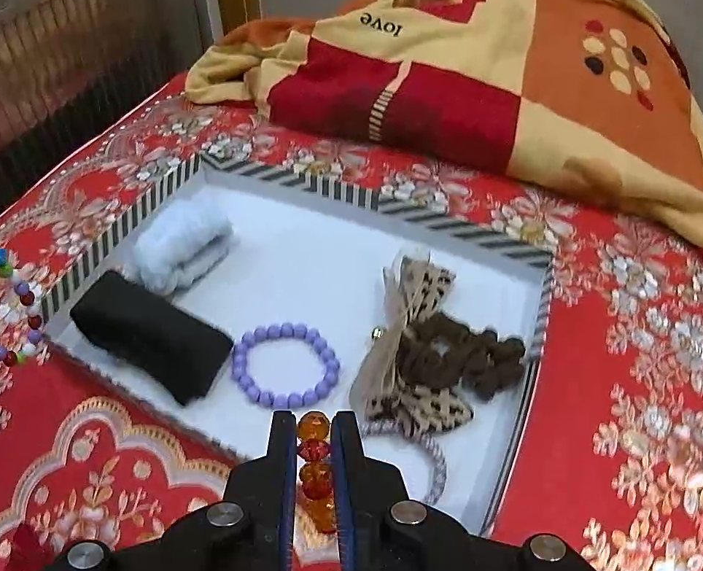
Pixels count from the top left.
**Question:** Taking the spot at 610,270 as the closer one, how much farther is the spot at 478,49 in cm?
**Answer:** About 10.2 centimeters

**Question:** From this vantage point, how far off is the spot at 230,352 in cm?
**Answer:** About 29.4 centimeters

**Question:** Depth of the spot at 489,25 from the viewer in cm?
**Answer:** About 47.4 centimeters

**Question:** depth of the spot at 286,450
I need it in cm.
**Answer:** About 10.1 centimeters

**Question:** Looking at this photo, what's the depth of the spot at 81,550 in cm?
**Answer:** About 5.8 centimeters

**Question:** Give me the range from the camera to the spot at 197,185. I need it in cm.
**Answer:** About 41.0 centimeters

